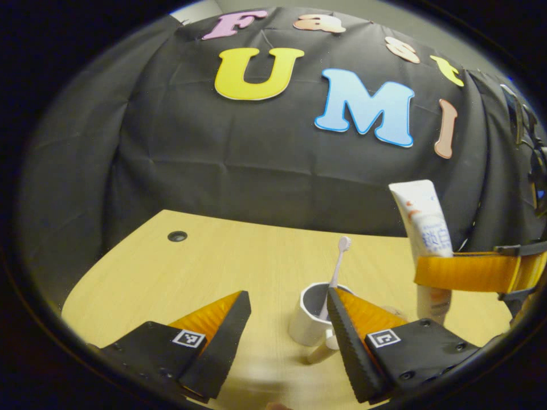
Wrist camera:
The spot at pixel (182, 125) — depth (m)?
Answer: 0.621 metres
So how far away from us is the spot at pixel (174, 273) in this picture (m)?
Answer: 0.359 metres
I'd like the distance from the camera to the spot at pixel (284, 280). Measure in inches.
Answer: 15.0 inches
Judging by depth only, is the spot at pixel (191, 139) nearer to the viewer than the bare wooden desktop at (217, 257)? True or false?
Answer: false
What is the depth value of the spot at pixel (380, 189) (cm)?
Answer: 69.2 centimetres
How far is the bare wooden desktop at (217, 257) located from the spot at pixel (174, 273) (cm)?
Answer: 12.8 centimetres
